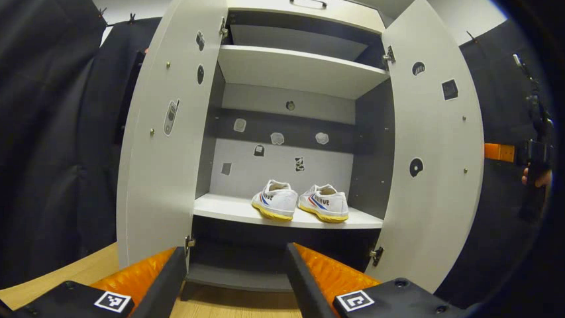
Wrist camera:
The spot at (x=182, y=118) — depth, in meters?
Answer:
Looks like 0.279 m.
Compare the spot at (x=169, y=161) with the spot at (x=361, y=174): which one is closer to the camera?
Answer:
The spot at (x=169, y=161) is closest.
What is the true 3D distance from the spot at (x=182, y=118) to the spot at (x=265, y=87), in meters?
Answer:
I get 0.476 m.
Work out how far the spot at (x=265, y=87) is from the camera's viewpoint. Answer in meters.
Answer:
It's roughly 0.694 m from the lens.
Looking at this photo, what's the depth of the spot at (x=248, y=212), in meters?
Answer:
That's 0.460 m.
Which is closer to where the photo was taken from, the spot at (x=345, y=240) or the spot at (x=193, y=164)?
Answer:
The spot at (x=193, y=164) is nearer.
